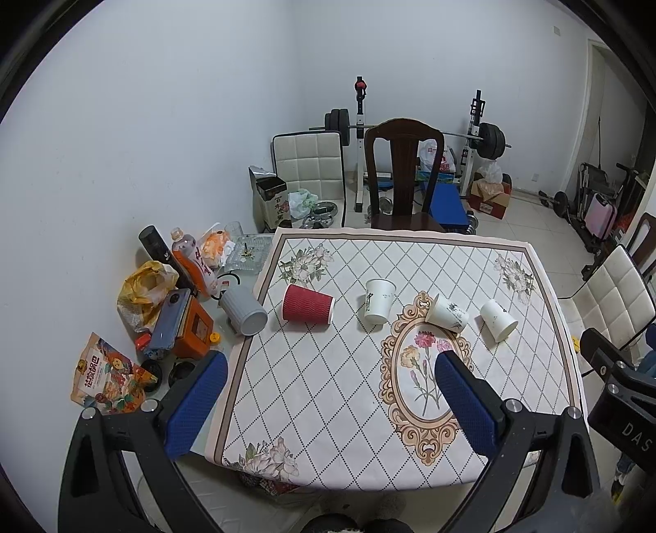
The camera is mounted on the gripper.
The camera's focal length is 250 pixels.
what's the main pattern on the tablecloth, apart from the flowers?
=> diamond lattice of dotted lines
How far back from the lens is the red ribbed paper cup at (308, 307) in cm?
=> 54.6 centimeters
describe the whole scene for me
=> A wide-angle view over a dining table with a few paper cups on it, some standing and some lying on their sides. Bottles, bags and other household items are crowded along the wall on the left. Chairs stand around the table, and there's a barbell on a rack at the back of the room.
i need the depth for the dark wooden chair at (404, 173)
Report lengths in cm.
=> 120.7 centimeters
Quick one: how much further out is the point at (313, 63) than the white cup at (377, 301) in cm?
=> 95.4 centimeters
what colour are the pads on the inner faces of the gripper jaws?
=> The pads are dark blue.
